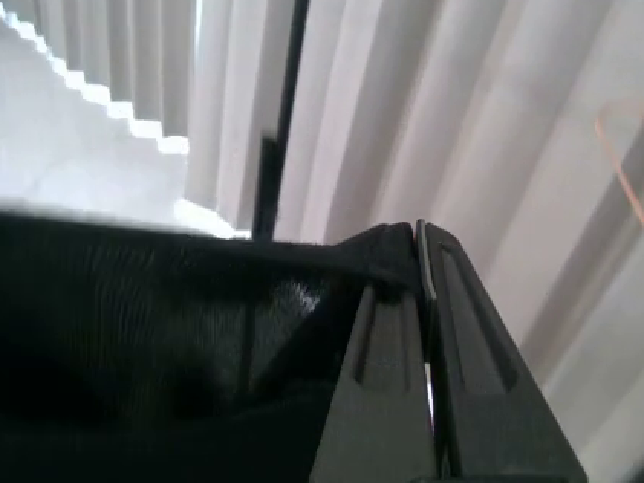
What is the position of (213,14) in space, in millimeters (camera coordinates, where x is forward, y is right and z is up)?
(1507, -315, 670)

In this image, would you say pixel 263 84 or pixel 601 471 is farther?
pixel 263 84

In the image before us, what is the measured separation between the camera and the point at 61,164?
1.929m

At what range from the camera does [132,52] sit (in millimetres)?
2062

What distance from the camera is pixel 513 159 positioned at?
1.001m

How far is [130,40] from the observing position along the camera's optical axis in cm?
203.9

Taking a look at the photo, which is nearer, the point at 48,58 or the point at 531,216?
the point at 531,216

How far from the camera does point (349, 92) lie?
4.049 ft

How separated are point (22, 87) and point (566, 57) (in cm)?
228.2

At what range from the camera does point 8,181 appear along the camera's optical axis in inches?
70.82

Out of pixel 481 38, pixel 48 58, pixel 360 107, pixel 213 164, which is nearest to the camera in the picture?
pixel 481 38

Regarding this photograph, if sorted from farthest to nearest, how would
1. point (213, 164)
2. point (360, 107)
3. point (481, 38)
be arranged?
point (213, 164) > point (360, 107) > point (481, 38)

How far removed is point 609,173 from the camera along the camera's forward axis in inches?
34.10

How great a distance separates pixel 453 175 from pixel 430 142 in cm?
9.8

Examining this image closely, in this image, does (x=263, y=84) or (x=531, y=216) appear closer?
(x=531, y=216)

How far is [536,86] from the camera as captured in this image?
924mm

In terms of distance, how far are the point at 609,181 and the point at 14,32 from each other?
295.7cm

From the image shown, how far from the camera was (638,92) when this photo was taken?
0.797 metres

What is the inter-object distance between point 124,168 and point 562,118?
1605mm

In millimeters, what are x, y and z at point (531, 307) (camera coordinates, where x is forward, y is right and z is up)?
(1039, 460, -146)

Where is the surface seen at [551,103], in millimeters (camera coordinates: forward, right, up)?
(914, 442, 267)

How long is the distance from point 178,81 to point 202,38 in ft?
1.392

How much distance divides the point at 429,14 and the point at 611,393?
88.8 centimetres
